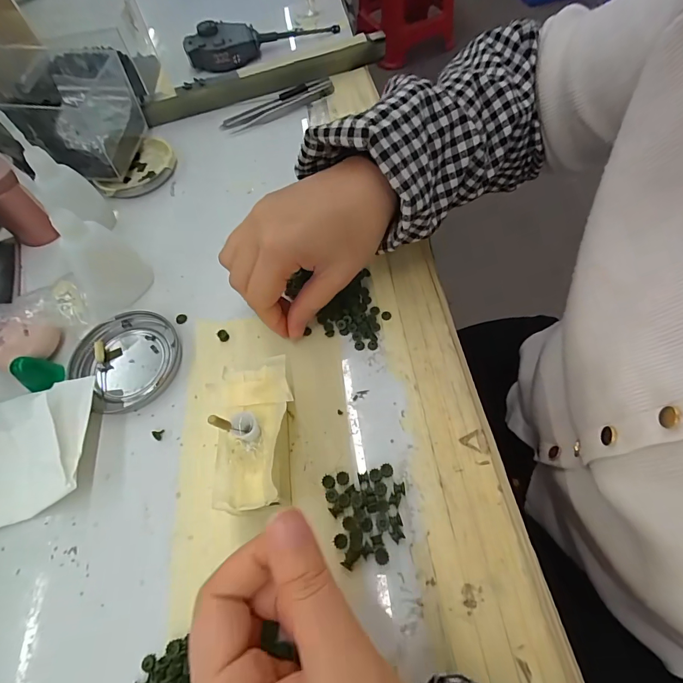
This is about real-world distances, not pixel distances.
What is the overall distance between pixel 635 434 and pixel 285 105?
429mm

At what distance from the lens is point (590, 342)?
0.23 meters

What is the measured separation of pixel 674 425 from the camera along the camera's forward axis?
18.0 centimetres

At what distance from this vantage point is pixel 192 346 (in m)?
0.29

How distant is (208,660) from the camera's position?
13.2 cm

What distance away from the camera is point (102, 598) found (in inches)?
8.56

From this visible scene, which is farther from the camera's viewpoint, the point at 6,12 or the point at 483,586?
the point at 6,12

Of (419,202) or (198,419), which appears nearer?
(419,202)

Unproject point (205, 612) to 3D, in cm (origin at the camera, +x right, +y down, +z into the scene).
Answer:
(-5.0, 10.0, 14.4)

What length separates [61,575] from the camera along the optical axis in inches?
8.83

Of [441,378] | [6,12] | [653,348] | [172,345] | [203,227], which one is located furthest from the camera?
[6,12]

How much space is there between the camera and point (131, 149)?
404mm

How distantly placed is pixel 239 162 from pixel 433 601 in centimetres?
39.5

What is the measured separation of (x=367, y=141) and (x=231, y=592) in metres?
0.22

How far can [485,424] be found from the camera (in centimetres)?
24.5

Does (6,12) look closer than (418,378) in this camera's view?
No

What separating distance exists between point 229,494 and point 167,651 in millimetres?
84

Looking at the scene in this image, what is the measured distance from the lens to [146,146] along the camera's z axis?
40.7 cm

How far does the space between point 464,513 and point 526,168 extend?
0.936ft

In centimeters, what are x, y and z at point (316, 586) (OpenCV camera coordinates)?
(-0.9, 8.7, 13.8)

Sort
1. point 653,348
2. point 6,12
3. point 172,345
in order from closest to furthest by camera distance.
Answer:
point 653,348
point 172,345
point 6,12

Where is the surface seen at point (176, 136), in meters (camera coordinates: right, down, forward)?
(-0.176, -0.219, 0.413)

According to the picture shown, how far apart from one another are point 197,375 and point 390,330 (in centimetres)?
14.2
